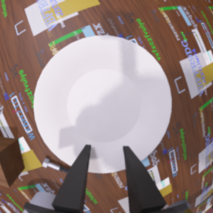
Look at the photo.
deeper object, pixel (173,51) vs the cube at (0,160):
pixel (173,51)
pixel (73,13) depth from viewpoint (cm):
13
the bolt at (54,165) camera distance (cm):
15
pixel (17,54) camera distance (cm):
13
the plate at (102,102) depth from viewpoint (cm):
15
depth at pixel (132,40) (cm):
15
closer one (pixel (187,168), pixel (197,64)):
pixel (197,64)
